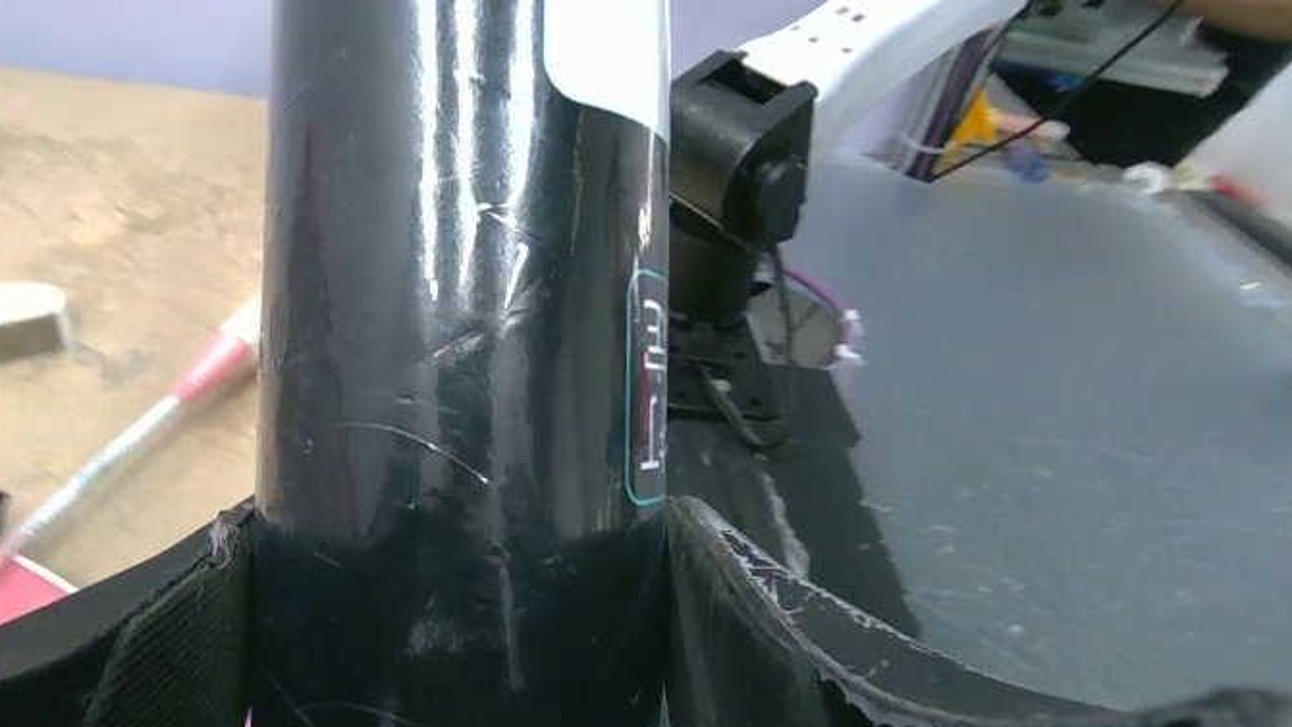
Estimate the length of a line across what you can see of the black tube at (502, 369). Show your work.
Physical span ≈ 5.6 cm
Edges: (262, 369), (659, 370)
Apparent span = √((659 − 262)² + (370 − 369)²) = 397 px
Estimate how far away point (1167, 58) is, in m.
1.108
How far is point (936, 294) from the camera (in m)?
0.579
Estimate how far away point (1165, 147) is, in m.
1.324
